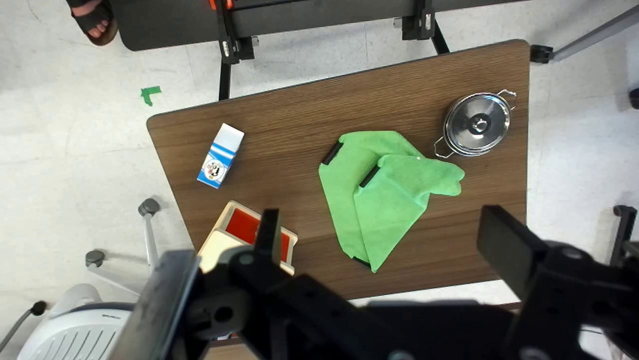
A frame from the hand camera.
The straight-line distance between the towel at (389, 200) and pixel (367, 213) is 1.9 inches.
The distance from the camera to pixel (445, 267) is 28.1 inches.
Pixel (117, 225) lies at a distance from pixel (329, 182) of about 49.8 inches.
Of the pair pixel (49, 279) and the towel at (389, 200), the one farther out is pixel (49, 279).
Between pixel (487, 170) and pixel (117, 225), the greater distance from the camera belongs to pixel (117, 225).
The real-world distance between pixel (49, 279) and pixel (487, 170) is approximately 75.7 inches.
